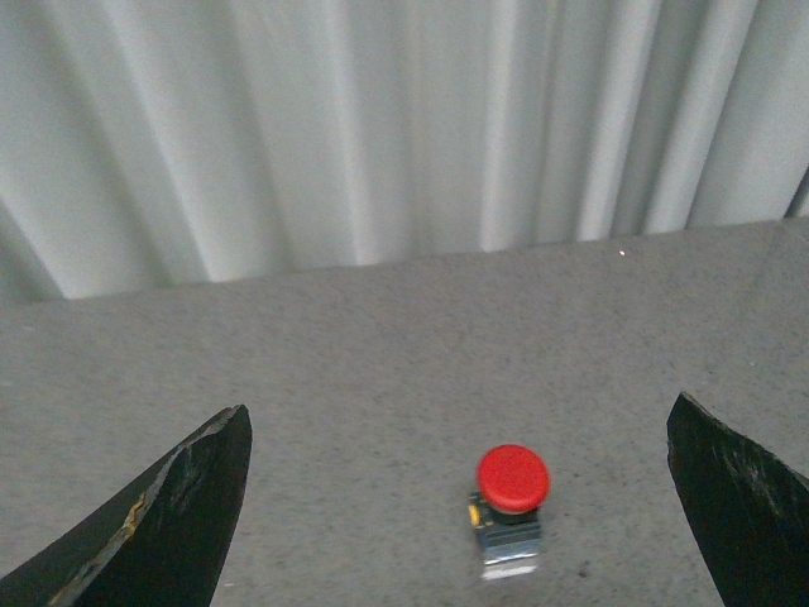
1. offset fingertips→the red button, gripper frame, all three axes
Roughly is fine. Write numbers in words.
right five centimetres; down fourteen centimetres; forward eleven centimetres
